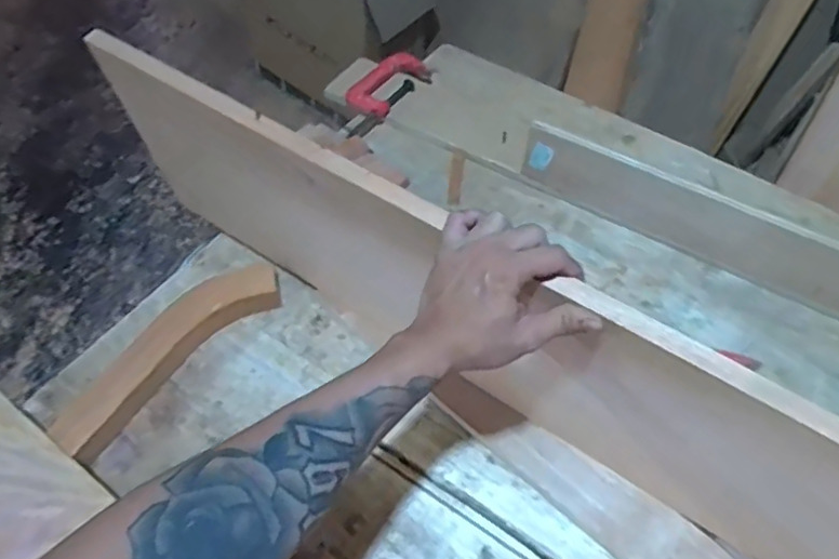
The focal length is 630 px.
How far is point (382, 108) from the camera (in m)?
1.111
